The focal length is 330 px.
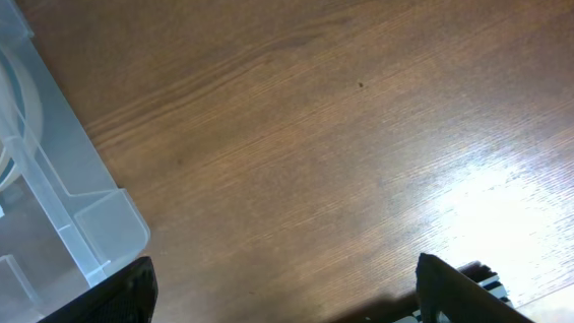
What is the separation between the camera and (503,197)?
1.222ft

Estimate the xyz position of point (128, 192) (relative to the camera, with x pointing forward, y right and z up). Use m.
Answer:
(0.385, -0.188, -0.036)

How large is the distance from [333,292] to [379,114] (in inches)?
8.33

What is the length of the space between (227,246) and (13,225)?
0.868 feet

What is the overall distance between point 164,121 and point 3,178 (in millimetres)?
170

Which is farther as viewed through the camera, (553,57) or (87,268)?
(553,57)

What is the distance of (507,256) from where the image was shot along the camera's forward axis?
0.38m

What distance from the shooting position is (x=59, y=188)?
0.910 feet

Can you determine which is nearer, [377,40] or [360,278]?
[377,40]

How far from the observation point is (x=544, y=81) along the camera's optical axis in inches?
14.15

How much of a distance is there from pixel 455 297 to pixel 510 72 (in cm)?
37.3

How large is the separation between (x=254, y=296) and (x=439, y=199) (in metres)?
0.24

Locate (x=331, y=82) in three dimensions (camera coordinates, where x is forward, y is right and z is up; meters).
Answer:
(0.366, 0.049, 0.088)

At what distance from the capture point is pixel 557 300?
38.2 centimetres

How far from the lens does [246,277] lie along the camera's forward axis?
1.282 ft

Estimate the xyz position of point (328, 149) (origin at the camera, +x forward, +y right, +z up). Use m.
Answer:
(0.373, 0.047, 0.013)

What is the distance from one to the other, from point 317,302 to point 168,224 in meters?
0.20

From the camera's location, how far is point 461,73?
36.1 cm

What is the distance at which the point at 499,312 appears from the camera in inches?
2.56

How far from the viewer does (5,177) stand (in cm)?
33.2
